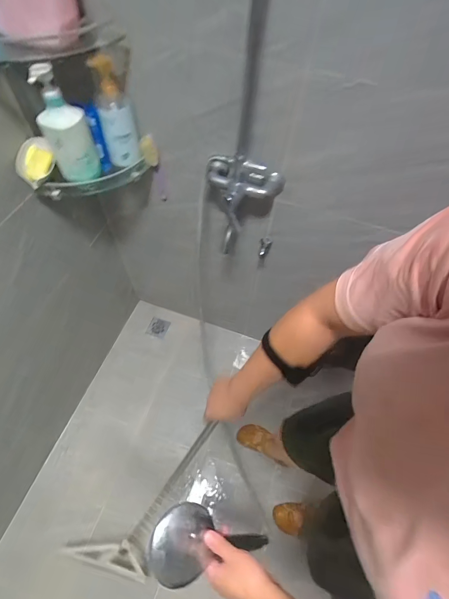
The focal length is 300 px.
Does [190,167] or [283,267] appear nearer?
[190,167]

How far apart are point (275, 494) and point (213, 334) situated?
0.765m

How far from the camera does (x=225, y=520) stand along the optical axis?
121.3cm

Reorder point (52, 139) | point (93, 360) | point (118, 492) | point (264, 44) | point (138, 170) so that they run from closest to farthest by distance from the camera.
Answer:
point (264, 44)
point (52, 139)
point (138, 170)
point (118, 492)
point (93, 360)

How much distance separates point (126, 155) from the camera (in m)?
0.765

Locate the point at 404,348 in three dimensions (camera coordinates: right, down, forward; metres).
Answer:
(0.158, 0.043, 0.268)

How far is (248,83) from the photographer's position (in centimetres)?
59.2

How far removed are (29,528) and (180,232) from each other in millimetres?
1236

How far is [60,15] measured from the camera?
50.2 centimetres

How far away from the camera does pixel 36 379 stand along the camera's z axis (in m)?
1.333

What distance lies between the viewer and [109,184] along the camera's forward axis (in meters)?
0.780

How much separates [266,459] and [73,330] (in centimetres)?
105.0

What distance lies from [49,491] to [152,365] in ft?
2.088

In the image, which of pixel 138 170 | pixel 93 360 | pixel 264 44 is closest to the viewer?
pixel 264 44

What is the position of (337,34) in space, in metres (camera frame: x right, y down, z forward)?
(0.177, -0.416, 0.478)

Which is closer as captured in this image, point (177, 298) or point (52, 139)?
point (52, 139)

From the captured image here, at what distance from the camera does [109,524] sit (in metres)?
1.203

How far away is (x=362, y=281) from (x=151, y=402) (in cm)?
131.1

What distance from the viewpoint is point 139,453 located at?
132.6 cm

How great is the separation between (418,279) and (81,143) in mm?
731

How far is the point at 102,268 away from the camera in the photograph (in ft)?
4.408

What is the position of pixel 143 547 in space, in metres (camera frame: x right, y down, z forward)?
(-0.249, 0.759, 0.933)
